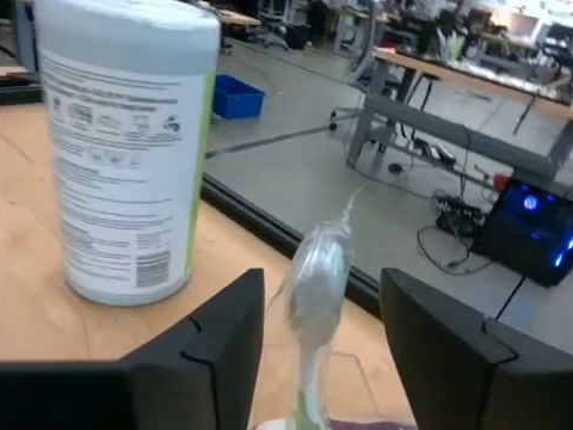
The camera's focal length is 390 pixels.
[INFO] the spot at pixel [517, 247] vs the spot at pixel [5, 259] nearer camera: The spot at pixel [5, 259]
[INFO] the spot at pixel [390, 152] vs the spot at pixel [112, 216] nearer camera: The spot at pixel [112, 216]
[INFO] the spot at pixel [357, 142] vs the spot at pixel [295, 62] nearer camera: The spot at pixel [357, 142]
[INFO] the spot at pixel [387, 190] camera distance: 2.63 m
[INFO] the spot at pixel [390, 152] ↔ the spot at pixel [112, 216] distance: 3.17 m
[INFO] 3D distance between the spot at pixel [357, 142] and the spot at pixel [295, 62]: 2.90 m
